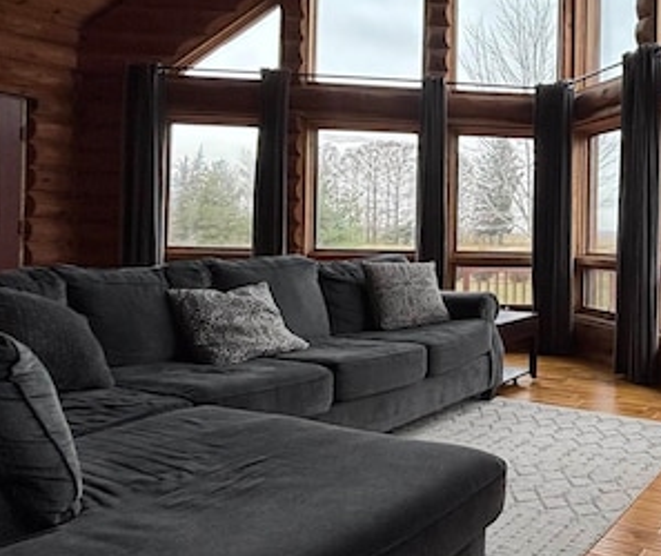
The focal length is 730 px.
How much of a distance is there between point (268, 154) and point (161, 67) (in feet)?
3.70

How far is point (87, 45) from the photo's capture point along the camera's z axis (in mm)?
6389

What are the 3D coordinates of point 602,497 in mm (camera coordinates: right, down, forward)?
(1055, 853, 2727)

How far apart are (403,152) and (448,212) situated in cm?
64

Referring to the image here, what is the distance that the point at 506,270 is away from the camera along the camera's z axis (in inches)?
240

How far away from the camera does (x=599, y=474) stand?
117 inches

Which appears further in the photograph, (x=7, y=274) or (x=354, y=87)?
(x=354, y=87)

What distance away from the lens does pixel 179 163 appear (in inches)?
256

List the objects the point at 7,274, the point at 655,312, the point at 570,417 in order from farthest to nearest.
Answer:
the point at 655,312
the point at 570,417
the point at 7,274

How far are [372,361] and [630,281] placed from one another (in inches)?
91.4

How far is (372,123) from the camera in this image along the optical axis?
20.0 ft

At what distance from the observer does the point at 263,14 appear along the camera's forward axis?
6.35m

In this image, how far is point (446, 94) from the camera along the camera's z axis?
5.85 metres

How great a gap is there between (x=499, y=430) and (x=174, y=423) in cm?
194

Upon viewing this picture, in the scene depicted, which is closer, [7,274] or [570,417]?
[7,274]

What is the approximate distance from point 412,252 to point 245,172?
1577mm

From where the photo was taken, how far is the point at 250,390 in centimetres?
291

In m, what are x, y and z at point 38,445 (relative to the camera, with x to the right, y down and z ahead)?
(-0.51, 0.30, 1.48)

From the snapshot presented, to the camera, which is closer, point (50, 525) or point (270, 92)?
point (50, 525)

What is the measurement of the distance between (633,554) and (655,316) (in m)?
2.72

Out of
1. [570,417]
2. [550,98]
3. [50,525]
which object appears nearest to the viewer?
[50,525]

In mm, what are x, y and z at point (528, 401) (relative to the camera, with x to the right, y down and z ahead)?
(1190, 738, 4255)

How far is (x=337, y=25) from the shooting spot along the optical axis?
626 centimetres
